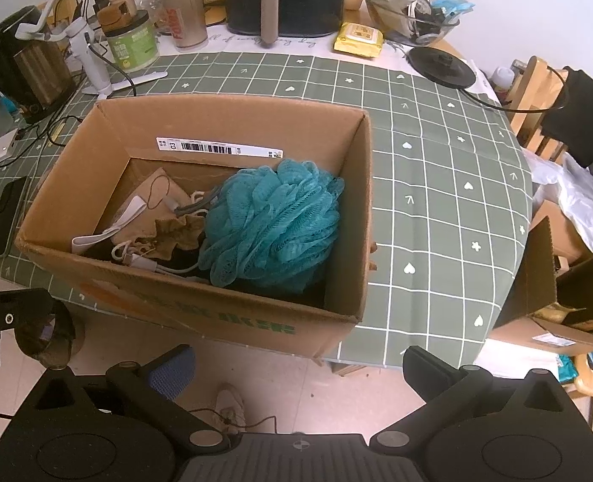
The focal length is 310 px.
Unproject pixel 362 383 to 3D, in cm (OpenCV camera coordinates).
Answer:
(22.5, 47.7, 98.9)

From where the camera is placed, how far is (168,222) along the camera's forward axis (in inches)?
9.72

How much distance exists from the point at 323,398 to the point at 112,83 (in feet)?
3.537

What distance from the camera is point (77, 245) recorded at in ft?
0.808

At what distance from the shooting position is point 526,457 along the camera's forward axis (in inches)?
1.52

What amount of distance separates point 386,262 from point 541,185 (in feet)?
1.382

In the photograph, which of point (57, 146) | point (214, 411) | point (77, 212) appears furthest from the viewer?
point (214, 411)

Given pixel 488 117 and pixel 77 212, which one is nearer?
pixel 77 212

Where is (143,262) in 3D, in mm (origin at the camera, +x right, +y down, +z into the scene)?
(-123, 15, 236)

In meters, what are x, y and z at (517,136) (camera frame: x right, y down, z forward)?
(0.498, -0.252, 0.572)

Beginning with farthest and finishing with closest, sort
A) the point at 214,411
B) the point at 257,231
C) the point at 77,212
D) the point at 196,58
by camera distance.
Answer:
the point at 214,411 > the point at 196,58 > the point at 77,212 > the point at 257,231

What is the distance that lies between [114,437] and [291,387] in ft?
3.373

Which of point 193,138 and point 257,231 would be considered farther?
point 193,138

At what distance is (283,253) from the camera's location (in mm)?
224

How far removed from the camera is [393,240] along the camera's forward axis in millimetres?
376

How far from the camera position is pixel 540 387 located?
0.066 metres

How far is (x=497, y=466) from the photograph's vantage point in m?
0.039

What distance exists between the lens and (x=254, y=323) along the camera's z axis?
204mm

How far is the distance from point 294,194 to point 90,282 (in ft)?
0.571

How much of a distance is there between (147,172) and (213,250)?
0.556ft

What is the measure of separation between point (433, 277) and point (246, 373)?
0.824 meters

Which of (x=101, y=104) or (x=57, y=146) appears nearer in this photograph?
(x=101, y=104)

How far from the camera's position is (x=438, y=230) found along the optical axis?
1.263ft
